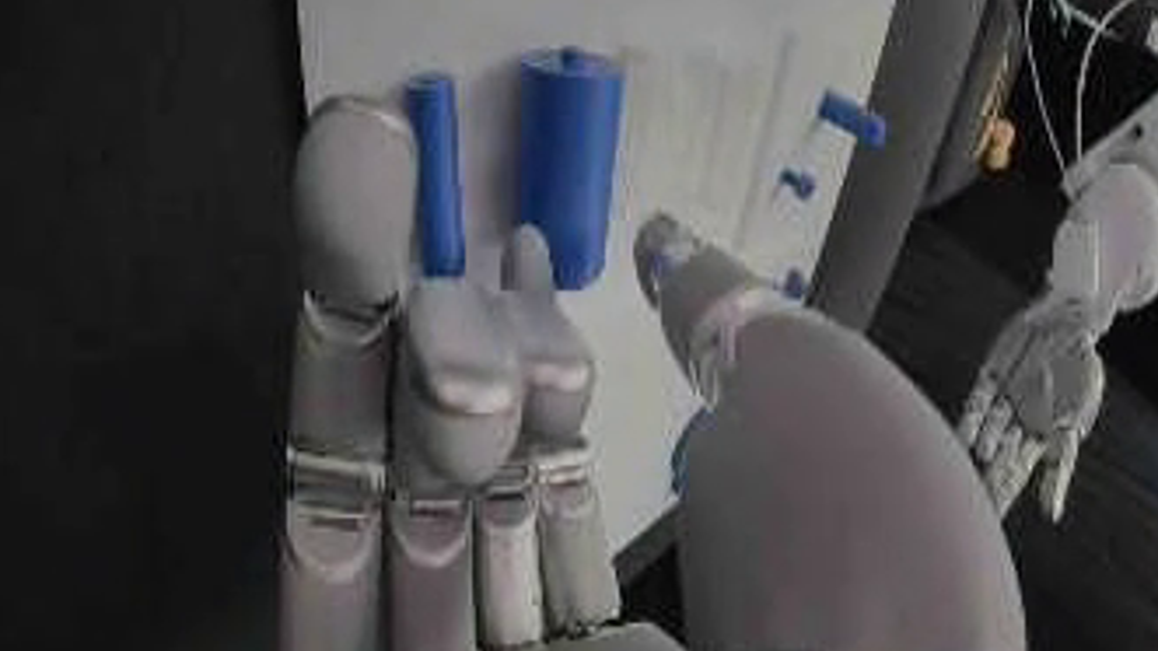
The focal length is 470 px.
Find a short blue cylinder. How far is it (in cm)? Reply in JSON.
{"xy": [572, 99], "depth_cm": 12.0}
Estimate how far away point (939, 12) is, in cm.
36.6
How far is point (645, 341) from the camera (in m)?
0.263
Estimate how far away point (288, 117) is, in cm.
10.2
